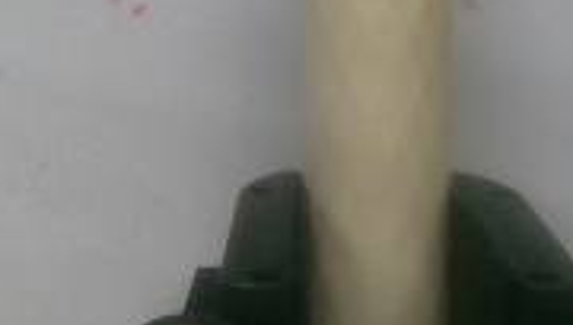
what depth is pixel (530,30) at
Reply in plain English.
It's roughly 14.3 centimeters from the lens.
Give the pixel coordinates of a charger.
I don't see a charger.
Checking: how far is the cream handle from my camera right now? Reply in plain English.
Maybe 9.2 centimeters.
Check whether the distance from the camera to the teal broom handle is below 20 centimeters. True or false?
I'd need a view that shows the teal broom handle, and this one doesn't.
